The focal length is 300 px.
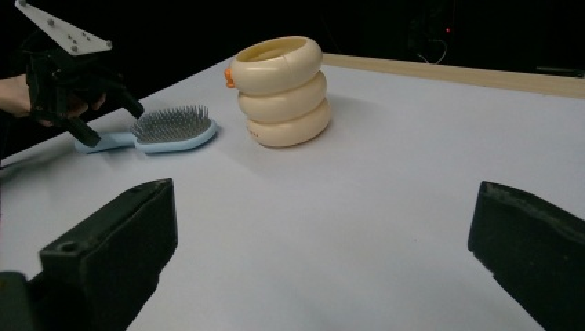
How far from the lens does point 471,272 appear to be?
184 mm

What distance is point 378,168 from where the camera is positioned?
0.919ft

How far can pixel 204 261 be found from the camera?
0.782 feet

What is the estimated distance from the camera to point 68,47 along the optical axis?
0.358 meters

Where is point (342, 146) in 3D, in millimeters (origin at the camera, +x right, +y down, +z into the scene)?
(54, -20, 320)

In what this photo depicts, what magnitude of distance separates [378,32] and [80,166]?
1.365 meters

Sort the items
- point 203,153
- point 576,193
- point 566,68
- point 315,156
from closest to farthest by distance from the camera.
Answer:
point 576,193 < point 315,156 < point 203,153 < point 566,68

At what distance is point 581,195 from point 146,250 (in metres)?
0.275

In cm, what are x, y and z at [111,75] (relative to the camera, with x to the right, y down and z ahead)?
(-26.1, -13.0, 42.9)

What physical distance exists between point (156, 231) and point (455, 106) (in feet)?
1.144

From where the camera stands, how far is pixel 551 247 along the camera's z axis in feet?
0.210

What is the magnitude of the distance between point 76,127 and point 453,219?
0.425 metres

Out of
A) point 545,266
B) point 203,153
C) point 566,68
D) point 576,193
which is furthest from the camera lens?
point 566,68

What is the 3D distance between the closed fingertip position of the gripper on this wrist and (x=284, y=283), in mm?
122

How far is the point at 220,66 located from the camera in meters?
0.660

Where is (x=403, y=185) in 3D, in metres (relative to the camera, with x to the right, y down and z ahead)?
(0.095, 0.017, 0.256)

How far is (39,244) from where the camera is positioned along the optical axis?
301 millimetres

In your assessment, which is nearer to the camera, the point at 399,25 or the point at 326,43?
the point at 399,25

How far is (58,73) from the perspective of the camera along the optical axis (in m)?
0.367

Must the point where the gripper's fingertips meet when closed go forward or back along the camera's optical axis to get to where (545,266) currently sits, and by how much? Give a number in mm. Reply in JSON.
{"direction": "back", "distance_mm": 47}

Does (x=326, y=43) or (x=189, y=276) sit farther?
(x=326, y=43)

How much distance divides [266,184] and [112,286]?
9.36 inches

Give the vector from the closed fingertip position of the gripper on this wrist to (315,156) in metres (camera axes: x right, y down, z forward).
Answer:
(0.016, -0.016, 0.205)

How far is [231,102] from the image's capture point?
484 mm

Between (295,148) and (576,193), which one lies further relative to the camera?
(295,148)

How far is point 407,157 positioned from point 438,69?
0.259m

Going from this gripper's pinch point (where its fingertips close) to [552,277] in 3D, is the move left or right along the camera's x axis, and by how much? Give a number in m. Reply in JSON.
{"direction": "right", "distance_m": 0.048}
